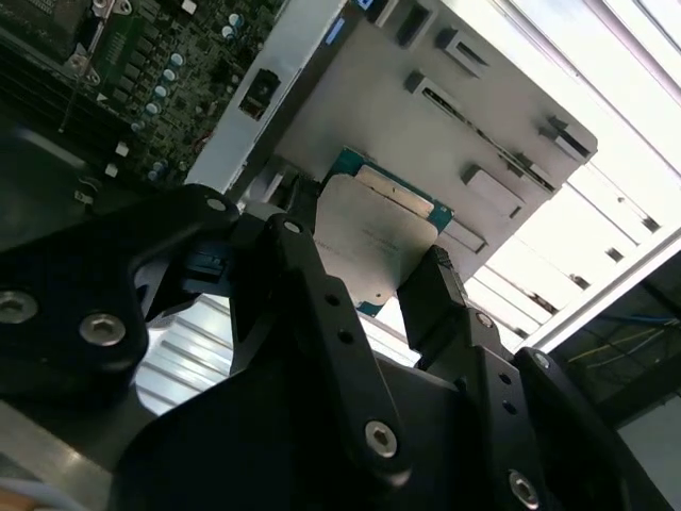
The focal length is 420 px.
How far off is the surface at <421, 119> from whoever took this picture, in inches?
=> The depth is 13.1 in.
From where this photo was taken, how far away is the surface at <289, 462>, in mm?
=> Approximately 63 mm.
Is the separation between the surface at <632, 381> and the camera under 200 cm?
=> yes
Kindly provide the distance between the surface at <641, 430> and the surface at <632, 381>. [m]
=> It comes to 0.431 m.
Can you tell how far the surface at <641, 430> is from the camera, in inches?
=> Estimated at 48.1 in.
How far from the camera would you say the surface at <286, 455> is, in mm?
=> 64 mm, roughly.
